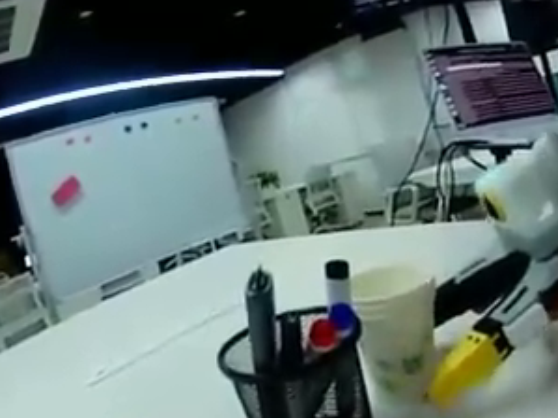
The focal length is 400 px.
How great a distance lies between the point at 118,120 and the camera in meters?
1.39

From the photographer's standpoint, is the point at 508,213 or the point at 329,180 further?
the point at 329,180

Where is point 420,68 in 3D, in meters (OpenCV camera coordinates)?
(1.763, -1.876, 4.597)

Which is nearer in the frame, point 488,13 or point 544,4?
point 544,4

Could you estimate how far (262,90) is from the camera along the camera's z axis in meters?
6.21

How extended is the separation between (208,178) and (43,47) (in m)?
2.53

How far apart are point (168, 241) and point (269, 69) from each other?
15.888 feet

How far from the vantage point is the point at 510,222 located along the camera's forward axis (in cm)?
24.7

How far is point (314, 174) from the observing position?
16.887 feet

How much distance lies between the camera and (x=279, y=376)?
18.0 centimetres

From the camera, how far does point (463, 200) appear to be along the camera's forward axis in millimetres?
2479

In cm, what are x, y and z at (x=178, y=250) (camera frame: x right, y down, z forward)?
(-39.0, 15.4, 148.1)

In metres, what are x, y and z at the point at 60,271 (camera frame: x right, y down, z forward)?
(-0.751, 0.181, 1.188)

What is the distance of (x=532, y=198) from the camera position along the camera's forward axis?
0.23 meters

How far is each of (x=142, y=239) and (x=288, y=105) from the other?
4.88 meters

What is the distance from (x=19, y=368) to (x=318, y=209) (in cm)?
440.1

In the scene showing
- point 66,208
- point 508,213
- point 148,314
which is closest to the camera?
point 508,213

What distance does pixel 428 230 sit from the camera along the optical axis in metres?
0.79

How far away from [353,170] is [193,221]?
4047mm

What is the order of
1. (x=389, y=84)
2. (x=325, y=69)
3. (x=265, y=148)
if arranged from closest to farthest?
(x=389, y=84), (x=325, y=69), (x=265, y=148)

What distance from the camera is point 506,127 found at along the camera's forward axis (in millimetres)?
796

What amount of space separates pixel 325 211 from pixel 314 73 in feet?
7.07

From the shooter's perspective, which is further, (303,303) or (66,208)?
(66,208)
